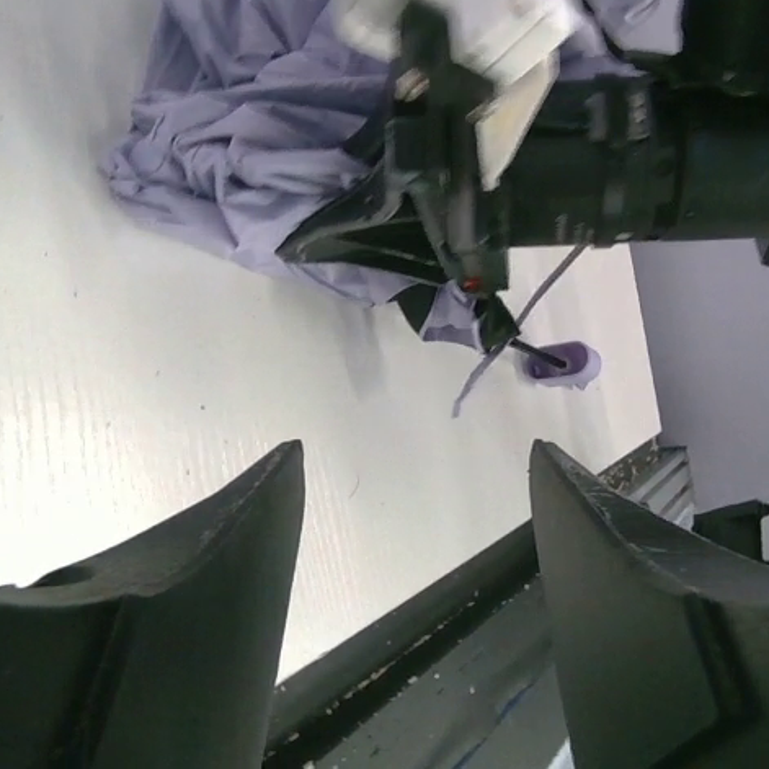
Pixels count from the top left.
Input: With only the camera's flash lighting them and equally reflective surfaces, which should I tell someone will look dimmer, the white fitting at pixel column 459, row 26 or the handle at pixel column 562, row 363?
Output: the handle
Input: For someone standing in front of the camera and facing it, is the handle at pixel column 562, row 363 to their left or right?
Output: left
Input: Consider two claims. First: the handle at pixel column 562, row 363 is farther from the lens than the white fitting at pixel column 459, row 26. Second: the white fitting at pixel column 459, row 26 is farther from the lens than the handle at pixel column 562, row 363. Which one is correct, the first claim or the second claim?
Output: the first claim
